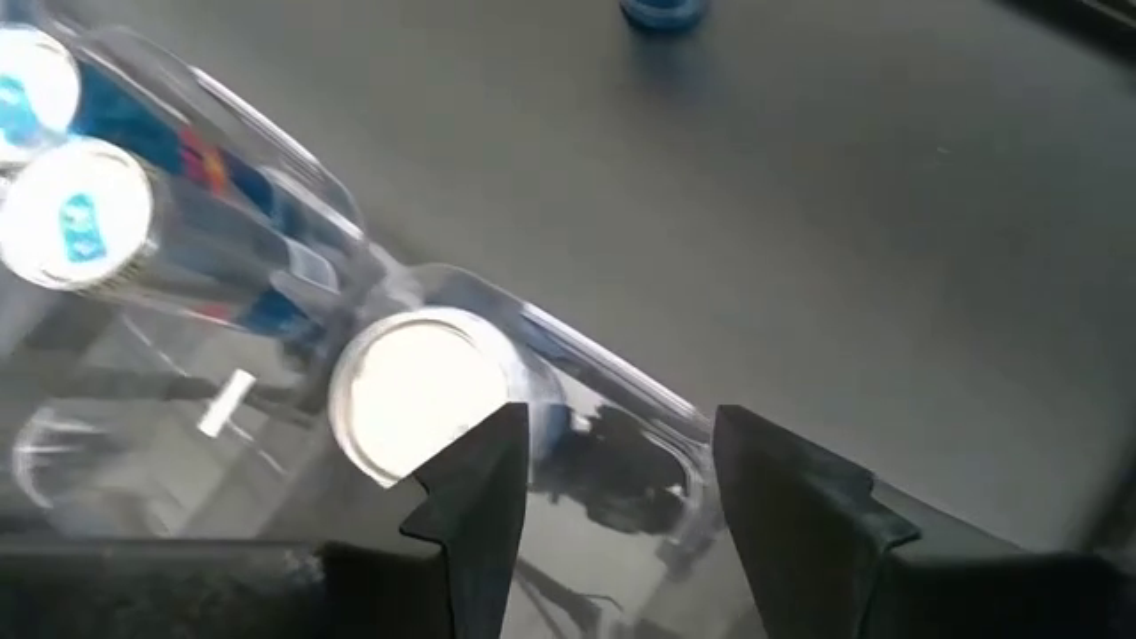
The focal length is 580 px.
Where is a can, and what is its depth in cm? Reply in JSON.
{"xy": [116, 233], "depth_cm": 19.0}
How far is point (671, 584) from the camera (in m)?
0.29
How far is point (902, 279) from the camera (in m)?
0.30
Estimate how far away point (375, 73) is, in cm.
35.1
